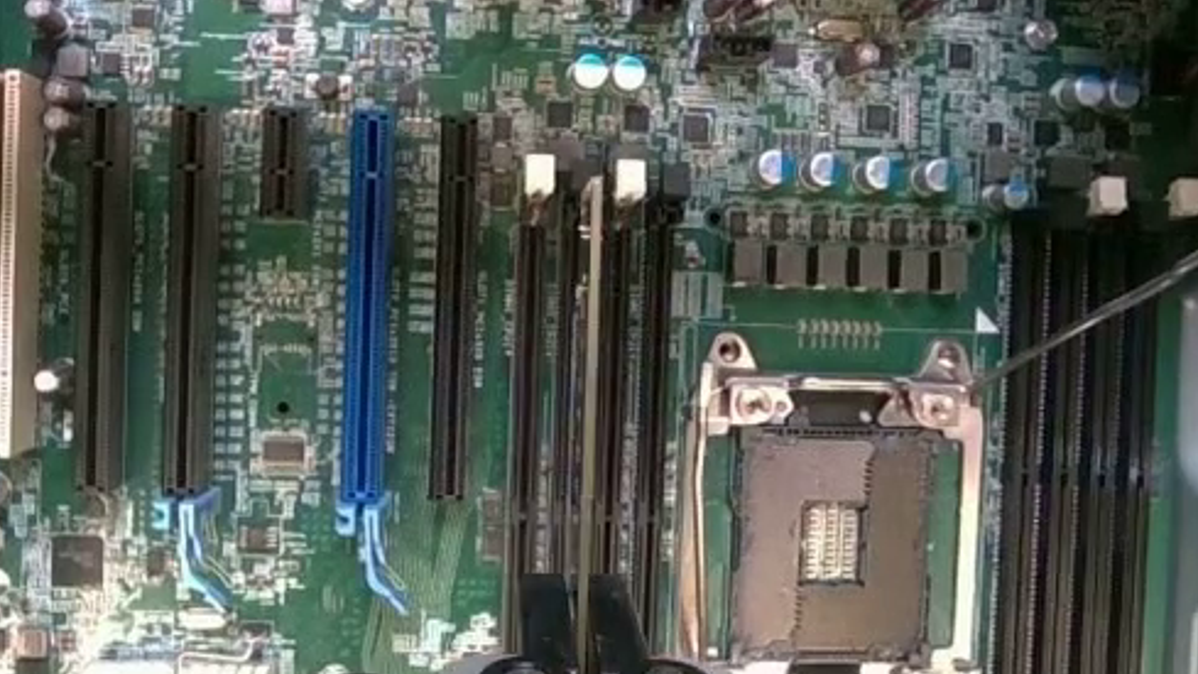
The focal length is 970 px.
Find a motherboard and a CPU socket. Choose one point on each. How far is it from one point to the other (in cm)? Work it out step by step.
Motherboard: pixel (309, 33), depth ~ 23.0 cm
CPU socket: pixel (834, 523), depth ~ 23.9 cm
Difference in the image plane ~ 17.5 cm
Depth difference = 23.9 - 23.0 = 0.9 cm
Distance = sqrt(difference in the image plane**2 + depth difference**2) = sqrt(17.5**2 + 0.9**2) = 17.5 cm
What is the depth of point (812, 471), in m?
0.237
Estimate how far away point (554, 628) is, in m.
0.128
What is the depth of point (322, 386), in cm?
23.1
